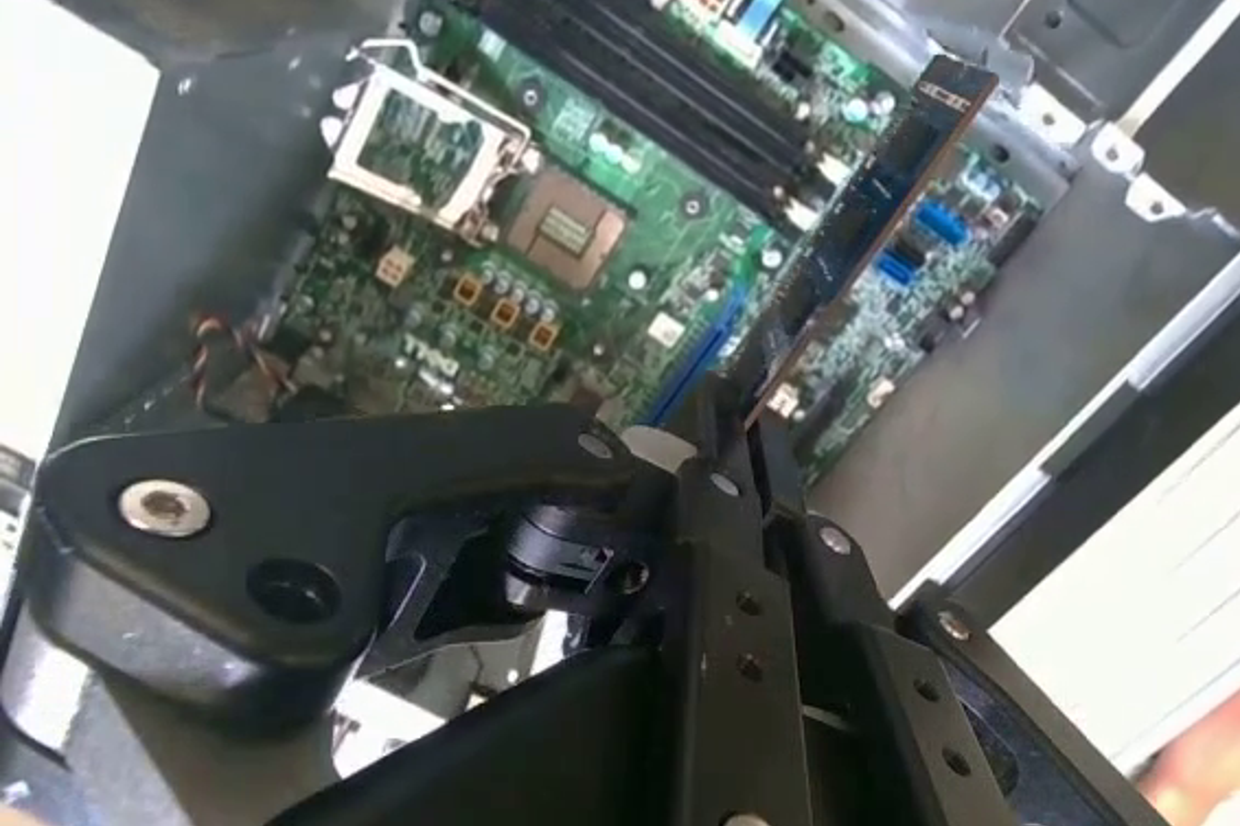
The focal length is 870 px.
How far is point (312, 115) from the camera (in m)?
0.31
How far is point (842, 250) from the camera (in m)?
0.14
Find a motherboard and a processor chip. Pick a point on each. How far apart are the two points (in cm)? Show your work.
Motherboard: at (592, 152), depth ≈ 34.4 cm
Processor chip: at (566, 228), depth ≈ 36.0 cm
Offset across the image ≈ 3.0 cm
Depth offset = 36.0 - 34.4 = 1.6 cm
Distance = √(offset across the image² + depth offset²) = √(3.0² + 1.6²) = 3.4 cm
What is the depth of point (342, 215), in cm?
35.9
